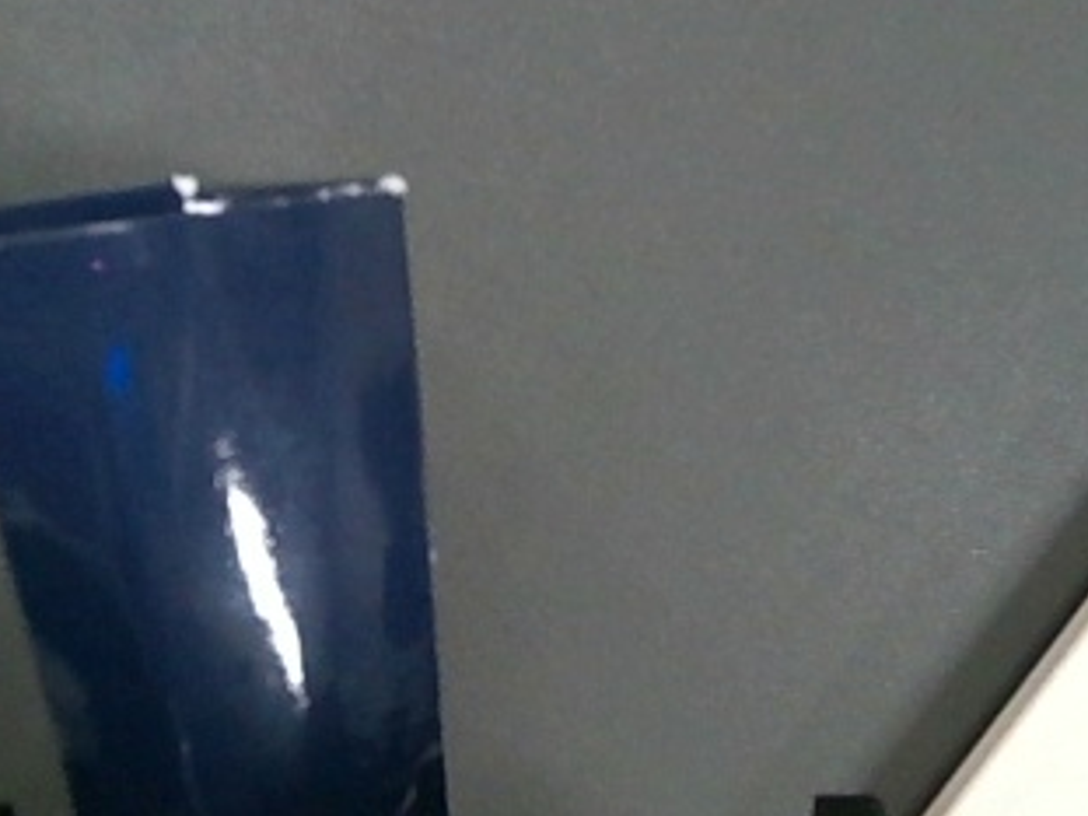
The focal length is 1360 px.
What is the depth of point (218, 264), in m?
0.120
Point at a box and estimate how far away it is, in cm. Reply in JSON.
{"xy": [236, 628], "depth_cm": 12.5}
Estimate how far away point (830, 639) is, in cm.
25.7
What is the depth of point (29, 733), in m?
0.203
